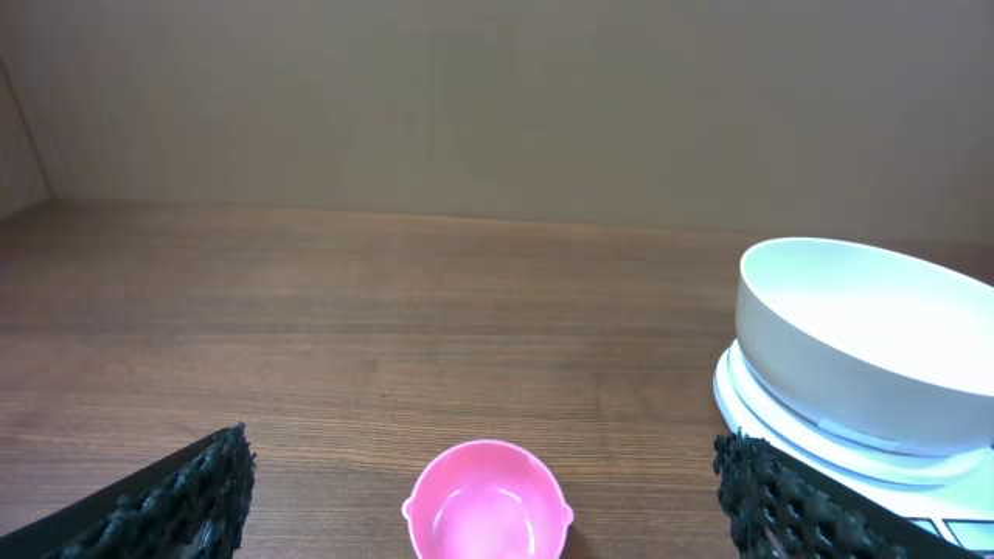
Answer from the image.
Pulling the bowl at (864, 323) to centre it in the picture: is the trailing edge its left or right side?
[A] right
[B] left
A
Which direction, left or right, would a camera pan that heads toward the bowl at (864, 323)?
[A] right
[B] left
A
